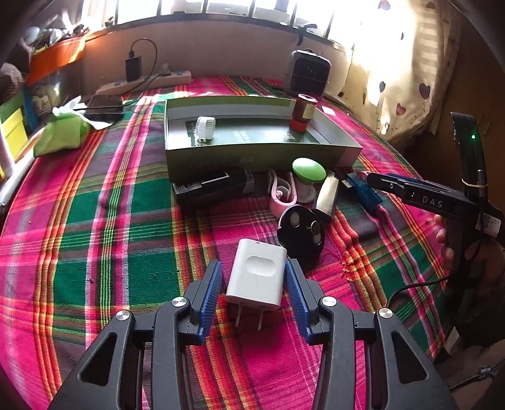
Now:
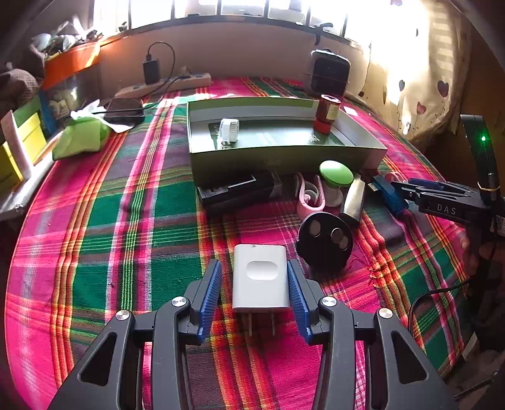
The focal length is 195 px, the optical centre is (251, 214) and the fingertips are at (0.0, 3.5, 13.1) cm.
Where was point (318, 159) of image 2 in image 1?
[292, 156]
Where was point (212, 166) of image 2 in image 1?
[187, 163]
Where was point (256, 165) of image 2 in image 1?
[229, 162]
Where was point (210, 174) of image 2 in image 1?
[185, 171]
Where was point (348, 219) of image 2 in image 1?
[320, 214]
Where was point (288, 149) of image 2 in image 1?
[263, 146]
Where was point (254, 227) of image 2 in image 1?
[227, 222]
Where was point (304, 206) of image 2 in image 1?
[276, 201]
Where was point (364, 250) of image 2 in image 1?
[337, 245]
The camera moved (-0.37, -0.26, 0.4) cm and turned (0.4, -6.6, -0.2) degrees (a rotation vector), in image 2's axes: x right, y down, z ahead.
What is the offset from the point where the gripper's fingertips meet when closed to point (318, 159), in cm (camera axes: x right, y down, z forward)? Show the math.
Same point in image 1: (292, 156)
Lens distortion: small
Corrected for the turn = (292, 156) rotated by (-0.4, 6.6, 0.2) degrees = (316, 156)
Parallax in y = 156 - 159 = -3 px, too small to triangulate
Depth ≈ 18.5 cm
Right of the camera ≈ 6.8 cm
Down from the camera ≈ -5.6 cm
From the fingertips = (right, down, depth) - fingertips = (6.8, -5.6, 18.5) - (0.0, 3.5, 13.1) = (6.8, -9.1, 5.4) cm
Between the fingers? no
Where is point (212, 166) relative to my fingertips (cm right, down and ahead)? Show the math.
Same point in image 1: (187, 163)
Lens distortion: small
Corrected for the turn = (187, 163) rotated by (-0.4, 6.6, 0.2) degrees = (211, 166)
Parallax in x = 211 - 212 = -1 px, too small to triangulate
Depth ≈ 16.0 cm
Right of the camera ≈ -3.3 cm
Down from the camera ≈ -4.1 cm
From the fingertips = (right, down, depth) - fingertips = (-3.3, -4.1, 16.0) - (0.0, 3.5, 13.1) = (-3.3, -7.6, 2.9) cm
Between the fingers? no
